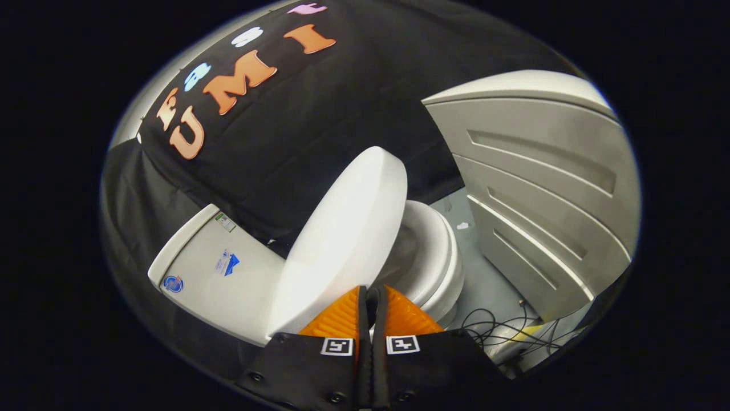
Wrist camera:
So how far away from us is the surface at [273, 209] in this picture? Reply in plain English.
1.059 m, roughly.
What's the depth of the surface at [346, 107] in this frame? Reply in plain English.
The depth is 0.786 m.
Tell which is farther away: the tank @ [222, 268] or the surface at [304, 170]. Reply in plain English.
The surface at [304, 170], by depth.
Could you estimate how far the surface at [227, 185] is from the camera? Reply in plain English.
0.901 m.
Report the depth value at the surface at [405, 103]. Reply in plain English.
The depth is 0.811 m.
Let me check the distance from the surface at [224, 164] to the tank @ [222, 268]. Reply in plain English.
0.825 m
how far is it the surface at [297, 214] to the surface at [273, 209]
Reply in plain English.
Roughly 0.169 m in a straight line.
